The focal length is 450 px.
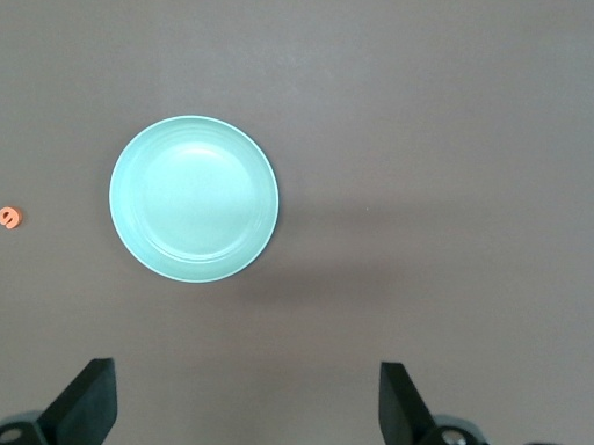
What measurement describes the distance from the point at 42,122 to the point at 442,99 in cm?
47.9

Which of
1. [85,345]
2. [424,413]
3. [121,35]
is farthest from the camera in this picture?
[85,345]

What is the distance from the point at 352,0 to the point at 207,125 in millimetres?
220

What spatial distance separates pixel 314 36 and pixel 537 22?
0.847ft

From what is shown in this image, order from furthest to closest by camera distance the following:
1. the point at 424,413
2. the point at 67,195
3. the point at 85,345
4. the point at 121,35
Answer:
the point at 85,345, the point at 67,195, the point at 121,35, the point at 424,413

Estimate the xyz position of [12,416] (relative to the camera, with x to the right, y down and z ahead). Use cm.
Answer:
(-38.5, 26.3, 59.6)

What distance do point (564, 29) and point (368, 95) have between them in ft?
0.781

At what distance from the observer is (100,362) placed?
0.472 ft

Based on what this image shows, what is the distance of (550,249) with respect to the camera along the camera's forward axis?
0.571 m

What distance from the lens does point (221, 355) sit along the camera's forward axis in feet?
1.923

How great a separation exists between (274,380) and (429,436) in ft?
1.680

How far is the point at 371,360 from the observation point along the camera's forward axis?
0.591 m

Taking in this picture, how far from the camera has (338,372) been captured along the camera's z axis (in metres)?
0.593

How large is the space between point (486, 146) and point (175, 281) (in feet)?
1.368

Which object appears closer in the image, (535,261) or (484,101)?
(484,101)

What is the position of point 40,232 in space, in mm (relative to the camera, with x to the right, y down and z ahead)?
(-323, 12, 550)

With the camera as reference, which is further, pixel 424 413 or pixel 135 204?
pixel 135 204

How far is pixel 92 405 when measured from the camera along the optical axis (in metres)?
0.130

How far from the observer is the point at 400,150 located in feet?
1.776

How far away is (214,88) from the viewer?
0.522 meters

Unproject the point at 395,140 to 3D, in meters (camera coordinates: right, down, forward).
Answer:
(0.117, -0.098, 0.539)

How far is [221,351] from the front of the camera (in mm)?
585
